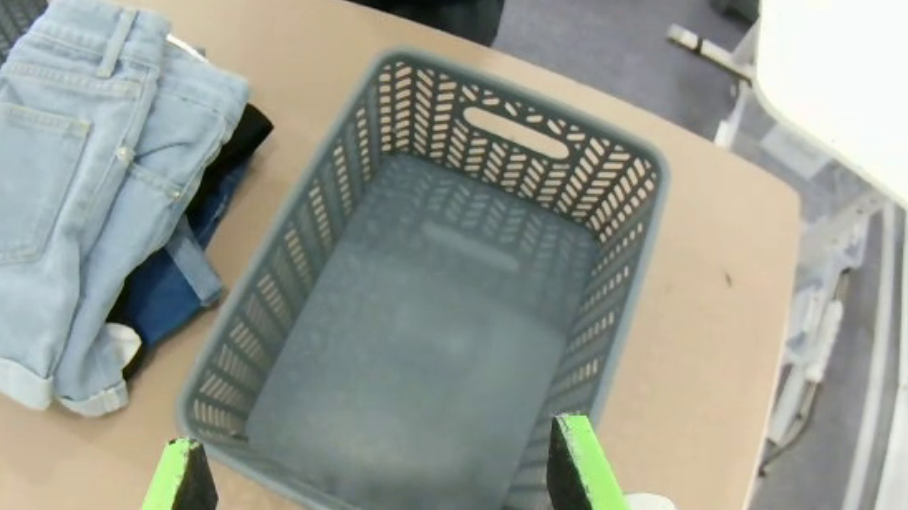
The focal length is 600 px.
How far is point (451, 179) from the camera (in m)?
0.509
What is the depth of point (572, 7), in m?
1.788
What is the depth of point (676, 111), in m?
1.658
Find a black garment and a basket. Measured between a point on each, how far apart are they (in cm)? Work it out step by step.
Black garment: at (471, 19), depth ≈ 74.4 cm
Basket: at (434, 298), depth ≈ 47.2 cm
Offset across the image ≈ 37.4 cm
Depth offset = 74.4 - 47.2 = 27.2 cm
Straight-line distance = √(offset across the image² + depth offset²) = √(37.4² + 27.2²) = 46.2 cm
